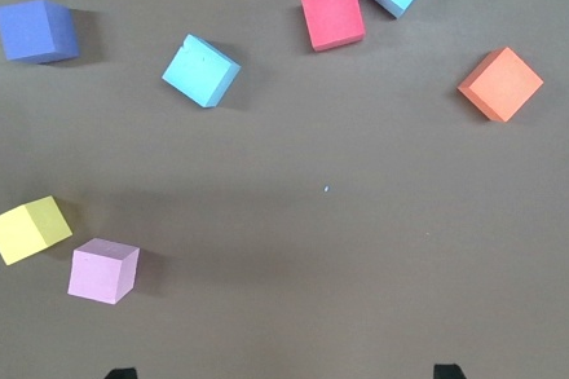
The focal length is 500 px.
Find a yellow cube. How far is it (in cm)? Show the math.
Location: (30, 228)
Endpoints: (17, 207), (39, 251)
Size in the image = √((39 - 17)² + (251 - 207)²) = 49 px
Actual size ≈ 6.0 cm
Distance from the camera = focal length × actual size / size in the image = 500 × 6.0 / 49 = 61.2 cm
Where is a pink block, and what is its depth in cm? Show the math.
Location: (102, 277)
Endpoints: (72, 264), (134, 277)
Size in the image = √((134 - 72)² + (277 - 264)²) = 63 px
Actual size ≈ 7.9 cm
Distance from the camera = focal length × actual size / size in the image = 500 × 7.9 / 63 = 62.7 cm
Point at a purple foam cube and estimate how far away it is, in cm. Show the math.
Location: (36, 29)
Endpoints: (31, 1), (43, 62)
Size in the image = √((43 - 31)² + (62 - 1)²) = 62 px
Actual size ≈ 6.9 cm
Distance from the camera = focal length × actual size / size in the image = 500 × 6.9 / 62 = 55.6 cm
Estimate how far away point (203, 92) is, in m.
0.581
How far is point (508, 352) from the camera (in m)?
0.685
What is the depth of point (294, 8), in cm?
61.7
